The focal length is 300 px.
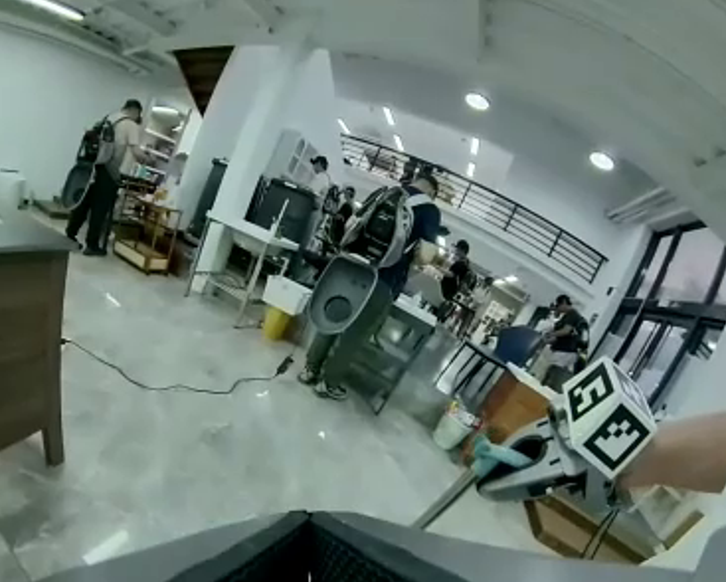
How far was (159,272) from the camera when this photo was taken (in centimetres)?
264.0

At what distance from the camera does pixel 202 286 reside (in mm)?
2607

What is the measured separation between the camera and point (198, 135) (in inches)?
115.36

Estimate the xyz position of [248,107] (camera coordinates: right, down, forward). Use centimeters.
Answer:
(-118.0, -212.2, 311.0)

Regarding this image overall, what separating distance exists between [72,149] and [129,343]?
14.111 feet

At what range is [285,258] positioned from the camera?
2.65m

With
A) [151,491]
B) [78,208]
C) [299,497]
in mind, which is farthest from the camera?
[78,208]

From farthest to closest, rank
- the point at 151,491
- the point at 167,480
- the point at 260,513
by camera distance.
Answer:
1. the point at 260,513
2. the point at 167,480
3. the point at 151,491

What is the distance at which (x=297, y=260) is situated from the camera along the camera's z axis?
9.224 ft

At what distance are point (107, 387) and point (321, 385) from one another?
4.217 ft

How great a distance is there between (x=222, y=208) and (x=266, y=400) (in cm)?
191.7

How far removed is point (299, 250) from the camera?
2677 mm

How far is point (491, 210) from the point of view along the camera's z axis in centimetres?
706.6

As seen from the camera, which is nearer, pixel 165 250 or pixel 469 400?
pixel 469 400

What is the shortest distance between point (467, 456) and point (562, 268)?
6.29 meters

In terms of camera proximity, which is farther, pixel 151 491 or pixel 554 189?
pixel 554 189

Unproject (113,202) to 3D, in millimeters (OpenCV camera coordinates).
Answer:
(-2459, -1059, 2472)

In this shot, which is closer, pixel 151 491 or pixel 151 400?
pixel 151 491

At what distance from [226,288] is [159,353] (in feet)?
3.65

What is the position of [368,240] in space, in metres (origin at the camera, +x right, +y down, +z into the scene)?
(0.036, -0.289, 1.762)

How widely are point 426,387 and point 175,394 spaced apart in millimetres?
1950

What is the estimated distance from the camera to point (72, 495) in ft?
1.60

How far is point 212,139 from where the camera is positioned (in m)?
3.02
